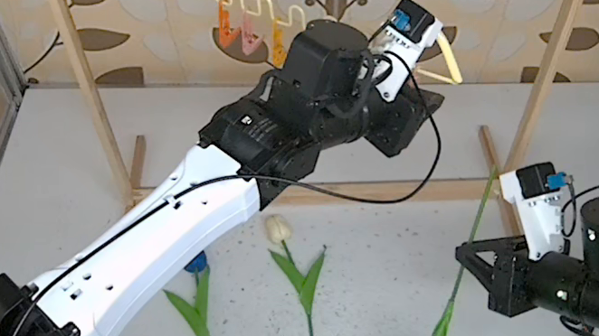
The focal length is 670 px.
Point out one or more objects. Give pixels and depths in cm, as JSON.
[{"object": "blue tulip flower", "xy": [199, 315], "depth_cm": 93.3}]
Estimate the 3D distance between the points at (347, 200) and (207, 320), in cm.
48.9
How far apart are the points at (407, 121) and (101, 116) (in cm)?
44.8
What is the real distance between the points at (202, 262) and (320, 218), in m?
0.20
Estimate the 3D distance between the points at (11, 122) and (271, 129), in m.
0.85
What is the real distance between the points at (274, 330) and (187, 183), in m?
0.48
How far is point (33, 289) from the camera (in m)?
0.47
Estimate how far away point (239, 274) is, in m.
1.00
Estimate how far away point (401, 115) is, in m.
0.65
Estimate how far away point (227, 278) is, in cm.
98.8
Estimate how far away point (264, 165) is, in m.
0.52
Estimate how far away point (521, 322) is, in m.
0.66
